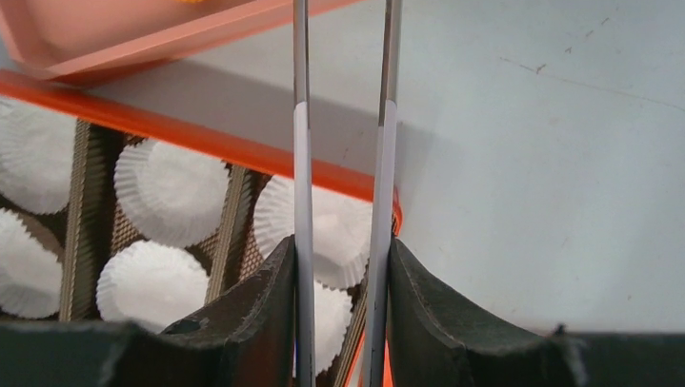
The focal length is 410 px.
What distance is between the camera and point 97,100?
285 mm

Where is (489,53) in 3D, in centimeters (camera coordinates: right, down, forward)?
(9.8, -9.3, 27.3)

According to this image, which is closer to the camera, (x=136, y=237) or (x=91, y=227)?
(x=91, y=227)

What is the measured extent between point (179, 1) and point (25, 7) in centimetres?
10.4

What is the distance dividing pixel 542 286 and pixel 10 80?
399 millimetres

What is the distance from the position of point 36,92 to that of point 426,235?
275 millimetres

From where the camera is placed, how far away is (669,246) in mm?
294

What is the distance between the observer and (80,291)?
300mm

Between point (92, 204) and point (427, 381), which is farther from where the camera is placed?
point (92, 204)

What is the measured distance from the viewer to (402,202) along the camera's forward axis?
303 millimetres

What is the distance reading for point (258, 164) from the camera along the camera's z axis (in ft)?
0.808

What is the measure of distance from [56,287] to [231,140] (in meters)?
0.199

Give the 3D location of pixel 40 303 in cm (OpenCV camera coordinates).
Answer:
(-24.7, 9.0, 33.4)

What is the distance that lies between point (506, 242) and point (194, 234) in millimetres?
232

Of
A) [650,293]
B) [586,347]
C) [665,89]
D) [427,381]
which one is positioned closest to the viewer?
[586,347]

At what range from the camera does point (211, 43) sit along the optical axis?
11.24 inches

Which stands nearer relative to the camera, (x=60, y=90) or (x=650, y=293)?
(x=60, y=90)

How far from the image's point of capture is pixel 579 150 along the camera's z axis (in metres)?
0.283

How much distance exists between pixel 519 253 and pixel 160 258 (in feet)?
0.895

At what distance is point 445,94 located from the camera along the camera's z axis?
282 mm

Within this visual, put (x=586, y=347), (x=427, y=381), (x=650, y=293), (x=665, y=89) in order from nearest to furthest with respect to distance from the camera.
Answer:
1. (x=586, y=347)
2. (x=427, y=381)
3. (x=665, y=89)
4. (x=650, y=293)

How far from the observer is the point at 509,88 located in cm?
27.7

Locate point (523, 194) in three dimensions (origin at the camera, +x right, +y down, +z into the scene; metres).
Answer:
(0.131, 0.001, 0.294)
